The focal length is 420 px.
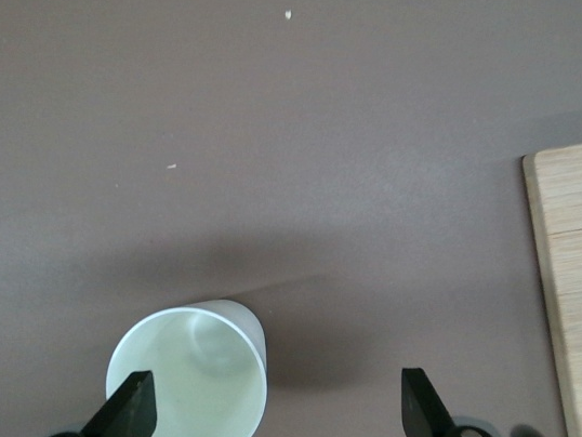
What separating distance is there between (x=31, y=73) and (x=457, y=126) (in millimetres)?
286

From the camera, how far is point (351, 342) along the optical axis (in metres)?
0.270

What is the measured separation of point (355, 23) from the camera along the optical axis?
0.275 metres

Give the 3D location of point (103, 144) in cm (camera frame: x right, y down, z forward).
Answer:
(-12.5, -4.9, 28.3)

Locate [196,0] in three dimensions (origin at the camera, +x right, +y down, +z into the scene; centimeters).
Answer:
(-6.3, -14.6, 28.2)

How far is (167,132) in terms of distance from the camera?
0.280 metres

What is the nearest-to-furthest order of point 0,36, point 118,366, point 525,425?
point 118,366 < point 525,425 < point 0,36

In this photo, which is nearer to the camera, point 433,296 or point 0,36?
point 433,296

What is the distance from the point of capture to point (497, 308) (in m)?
0.265

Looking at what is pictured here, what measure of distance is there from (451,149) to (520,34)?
0.089 m

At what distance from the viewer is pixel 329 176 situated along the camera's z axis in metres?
0.274

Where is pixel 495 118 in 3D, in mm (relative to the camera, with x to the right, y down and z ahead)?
(134, -66, 269)

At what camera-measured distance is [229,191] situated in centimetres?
27.7

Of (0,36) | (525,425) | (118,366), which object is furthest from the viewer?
(0,36)

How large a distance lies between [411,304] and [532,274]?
0.266ft

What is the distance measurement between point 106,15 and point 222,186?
14.0 cm

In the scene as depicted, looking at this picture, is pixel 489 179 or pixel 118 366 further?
pixel 489 179

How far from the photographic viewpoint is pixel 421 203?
0.270 meters

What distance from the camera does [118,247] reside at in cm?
28.0

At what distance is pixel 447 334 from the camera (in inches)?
10.50

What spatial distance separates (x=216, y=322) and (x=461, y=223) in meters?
0.172

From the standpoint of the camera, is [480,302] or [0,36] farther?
[0,36]

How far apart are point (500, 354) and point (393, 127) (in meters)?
0.163
